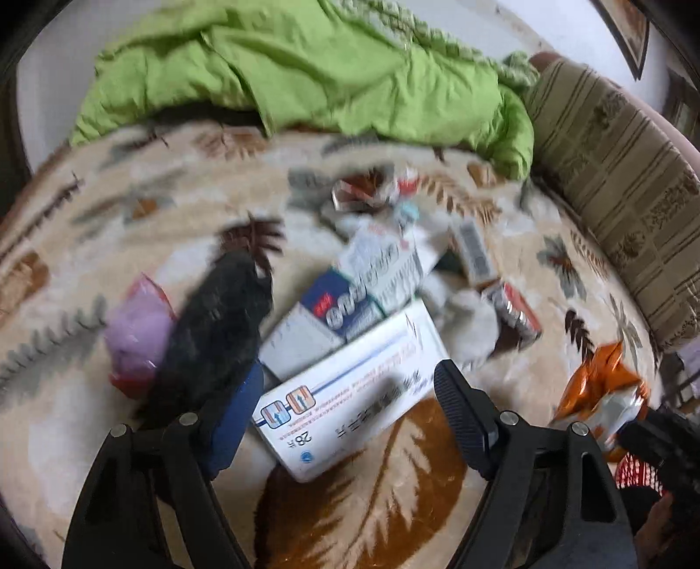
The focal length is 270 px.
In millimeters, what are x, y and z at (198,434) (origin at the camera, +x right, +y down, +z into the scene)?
(-46, 44, 64)

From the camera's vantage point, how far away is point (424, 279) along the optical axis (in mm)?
178

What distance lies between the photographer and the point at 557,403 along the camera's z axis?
0.563 feet

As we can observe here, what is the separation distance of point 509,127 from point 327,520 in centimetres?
79.9

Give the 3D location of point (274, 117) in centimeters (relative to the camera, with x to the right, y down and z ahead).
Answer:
(-11.0, -26.1, 33.2)

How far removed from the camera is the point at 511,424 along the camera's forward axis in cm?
6.1

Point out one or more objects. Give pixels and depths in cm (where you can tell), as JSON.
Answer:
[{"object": "black bag", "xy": [214, 333], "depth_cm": 12.0}, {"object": "striped cushion", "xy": [612, 152]}, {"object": "purple bag", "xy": [135, 333], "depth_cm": 10.7}, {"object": "long white medicine box", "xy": [350, 394], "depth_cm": 12.4}]

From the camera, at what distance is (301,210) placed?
9.81 inches

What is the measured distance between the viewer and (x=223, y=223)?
215 millimetres

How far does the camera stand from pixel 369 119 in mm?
438

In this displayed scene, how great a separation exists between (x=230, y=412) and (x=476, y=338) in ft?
0.496

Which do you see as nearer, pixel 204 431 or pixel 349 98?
pixel 204 431

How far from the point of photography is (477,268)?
0.162 meters

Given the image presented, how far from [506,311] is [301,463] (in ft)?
0.540

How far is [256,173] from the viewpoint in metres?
0.277

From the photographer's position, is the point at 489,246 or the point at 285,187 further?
the point at 489,246

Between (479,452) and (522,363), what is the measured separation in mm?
178

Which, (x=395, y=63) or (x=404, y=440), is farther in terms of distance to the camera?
(x=395, y=63)
